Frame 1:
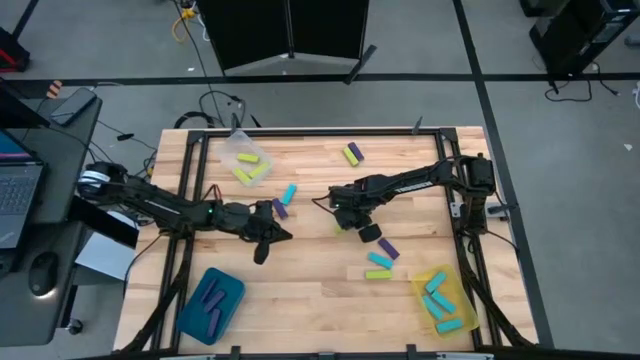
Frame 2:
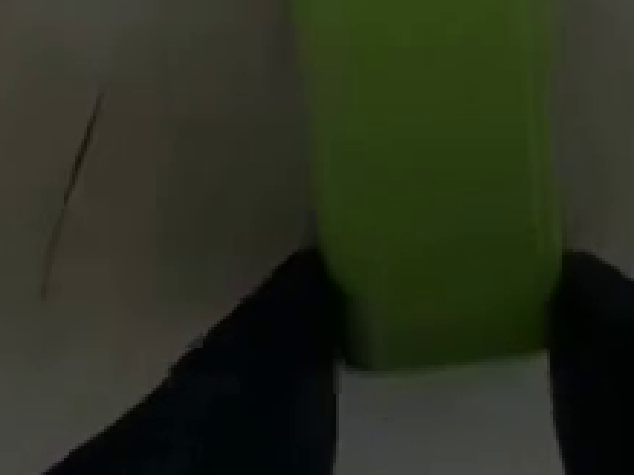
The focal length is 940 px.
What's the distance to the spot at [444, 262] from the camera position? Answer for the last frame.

Its depth is about 0.095 metres.

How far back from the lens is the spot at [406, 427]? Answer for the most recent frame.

The spot at [406, 427] sits about 0.115 metres away.

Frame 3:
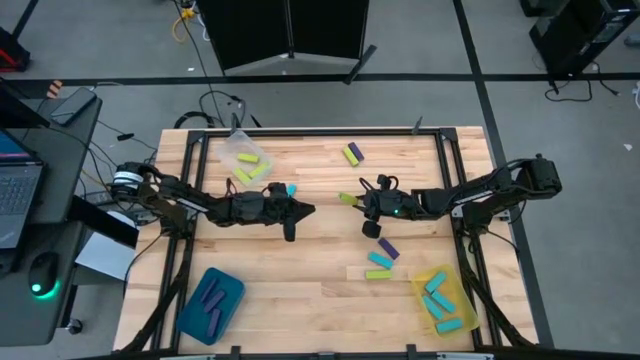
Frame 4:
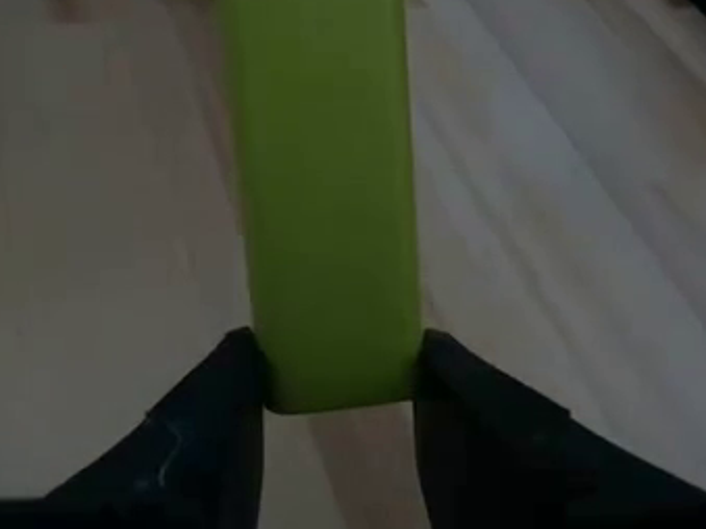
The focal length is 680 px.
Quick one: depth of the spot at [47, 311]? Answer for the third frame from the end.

Estimated at 0.110 metres.

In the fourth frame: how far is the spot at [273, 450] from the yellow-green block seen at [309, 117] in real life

Approximately 0.113 metres.

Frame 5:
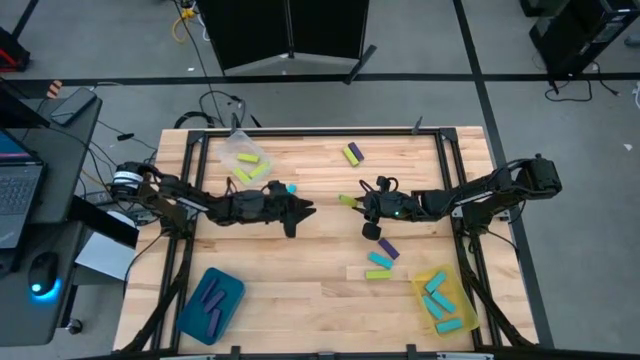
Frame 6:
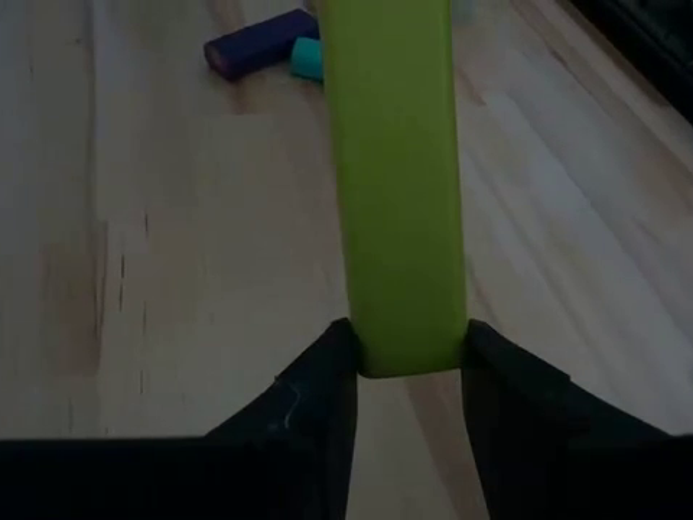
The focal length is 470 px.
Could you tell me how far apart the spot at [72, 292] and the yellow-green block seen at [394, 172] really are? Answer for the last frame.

Around 0.157 metres, point to point.

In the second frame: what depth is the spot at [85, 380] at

Approximately 0.113 metres.

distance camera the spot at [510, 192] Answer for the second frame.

Roughly 0.094 metres from the viewpoint.

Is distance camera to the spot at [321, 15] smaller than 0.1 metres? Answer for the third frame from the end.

yep

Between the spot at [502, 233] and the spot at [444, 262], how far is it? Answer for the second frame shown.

0.007 metres

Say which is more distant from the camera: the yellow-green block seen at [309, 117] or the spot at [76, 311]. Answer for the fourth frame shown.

Looks like the spot at [76, 311].

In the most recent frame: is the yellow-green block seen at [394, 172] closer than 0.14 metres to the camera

yep

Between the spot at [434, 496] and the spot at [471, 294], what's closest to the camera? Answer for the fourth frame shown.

The closer one is the spot at [434, 496].

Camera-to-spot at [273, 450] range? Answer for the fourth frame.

About 0.176 metres from the camera.

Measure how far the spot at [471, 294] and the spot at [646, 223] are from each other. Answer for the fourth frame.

It comes to 0.084 metres.

